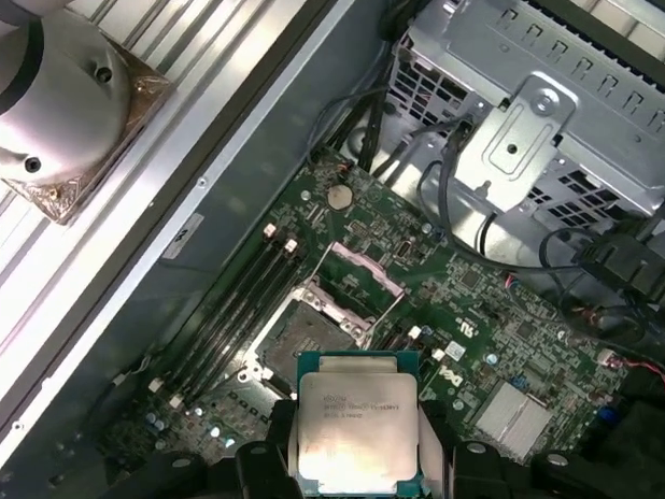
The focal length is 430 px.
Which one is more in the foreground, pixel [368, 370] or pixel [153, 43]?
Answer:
pixel [368, 370]
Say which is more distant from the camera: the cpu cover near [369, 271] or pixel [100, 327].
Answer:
cpu cover near [369, 271]
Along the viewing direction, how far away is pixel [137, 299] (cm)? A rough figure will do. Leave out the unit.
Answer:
23
